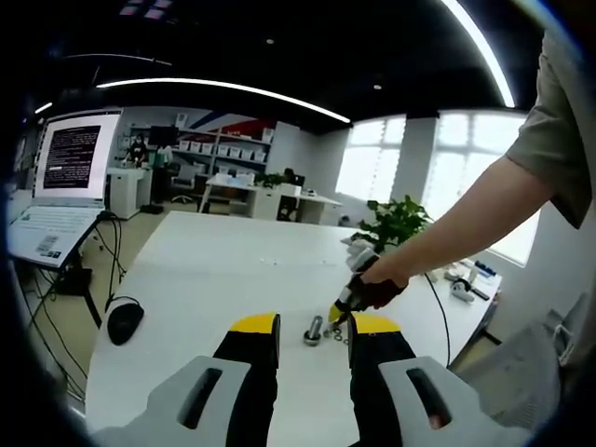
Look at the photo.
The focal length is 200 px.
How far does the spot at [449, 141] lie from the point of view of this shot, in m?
It's roughly 2.090 metres from the lens.
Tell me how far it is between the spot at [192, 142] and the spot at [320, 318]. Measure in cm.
Roughly 581.3 centimetres in a straight line.
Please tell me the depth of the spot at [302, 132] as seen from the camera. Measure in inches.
Around 227.7 inches.
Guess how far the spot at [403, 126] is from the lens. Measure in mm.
Its depth is about 2944 millimetres.
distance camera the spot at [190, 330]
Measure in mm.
Depth: 293 millimetres.
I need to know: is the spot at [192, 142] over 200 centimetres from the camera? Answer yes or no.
yes
